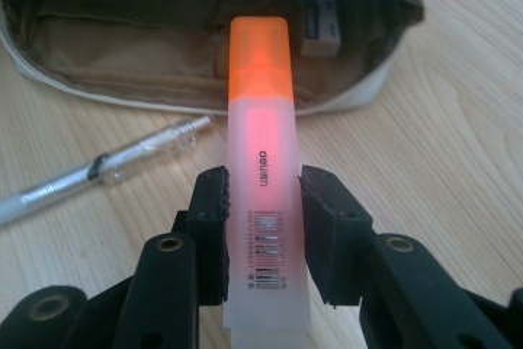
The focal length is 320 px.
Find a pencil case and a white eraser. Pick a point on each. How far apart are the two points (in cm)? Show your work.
Pencil case: at (147, 66), depth ≈ 17.0 cm
White eraser: at (321, 34), depth ≈ 15.4 cm
Difference across the image ≈ 9.0 cm
Depth difference = 17.0 − 15.4 = 1.6 cm
Total distance = √(difference across the image² + depth difference²) = √(9.0² + 1.6²) = 9.1 cm
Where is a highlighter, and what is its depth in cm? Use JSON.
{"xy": [260, 175], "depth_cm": 8.5}
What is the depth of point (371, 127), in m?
0.157
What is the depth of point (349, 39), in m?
0.161
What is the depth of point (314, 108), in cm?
15.1
